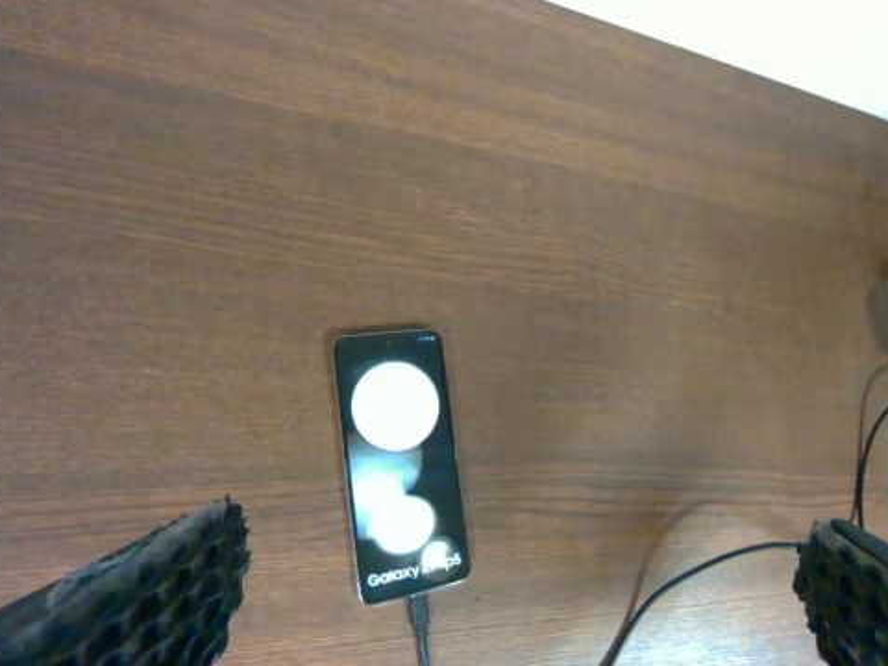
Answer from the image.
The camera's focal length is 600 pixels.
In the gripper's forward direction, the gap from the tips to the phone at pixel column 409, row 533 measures 21.5 centimeters.
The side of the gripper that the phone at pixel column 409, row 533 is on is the left.
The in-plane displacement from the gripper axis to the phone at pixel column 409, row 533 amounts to 7.9 centimeters left and 20.9 centimeters down.
